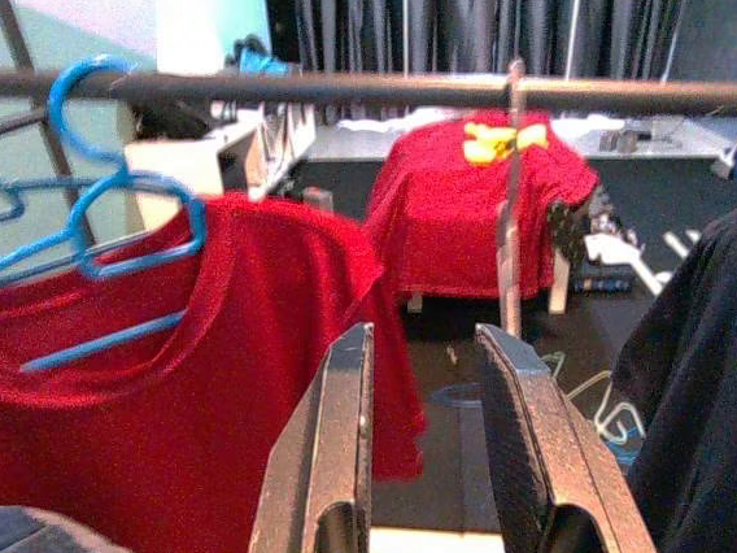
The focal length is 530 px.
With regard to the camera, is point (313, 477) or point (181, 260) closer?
point (313, 477)

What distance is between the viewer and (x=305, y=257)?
1.144ft

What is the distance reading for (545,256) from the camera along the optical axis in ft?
4.13

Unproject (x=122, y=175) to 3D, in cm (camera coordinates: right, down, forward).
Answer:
(-13.1, -5.4, 28.6)

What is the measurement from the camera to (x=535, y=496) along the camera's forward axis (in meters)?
0.07

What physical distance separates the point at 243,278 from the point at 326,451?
0.28 m

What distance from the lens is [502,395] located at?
0.09 m

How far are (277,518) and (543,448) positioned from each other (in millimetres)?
37

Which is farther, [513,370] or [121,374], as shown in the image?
[121,374]

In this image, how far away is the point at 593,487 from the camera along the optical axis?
68mm

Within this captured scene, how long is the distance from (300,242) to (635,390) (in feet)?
1.36

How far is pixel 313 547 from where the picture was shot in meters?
0.06

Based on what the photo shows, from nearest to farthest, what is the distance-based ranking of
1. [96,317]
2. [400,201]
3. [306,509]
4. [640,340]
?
[306,509] → [96,317] → [640,340] → [400,201]

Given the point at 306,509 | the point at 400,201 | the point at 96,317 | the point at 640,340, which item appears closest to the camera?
the point at 306,509

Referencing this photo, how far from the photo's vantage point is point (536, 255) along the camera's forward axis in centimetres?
126.8

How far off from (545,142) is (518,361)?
145.6 centimetres

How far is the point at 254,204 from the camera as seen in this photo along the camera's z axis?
1.098ft

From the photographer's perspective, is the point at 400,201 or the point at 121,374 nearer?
the point at 121,374

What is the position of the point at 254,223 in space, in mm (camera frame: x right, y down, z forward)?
(-71, -33, 335)

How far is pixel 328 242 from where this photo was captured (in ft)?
1.14

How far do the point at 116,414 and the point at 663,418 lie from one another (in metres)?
0.45

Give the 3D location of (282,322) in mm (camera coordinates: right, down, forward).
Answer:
(-58, 32, 363)
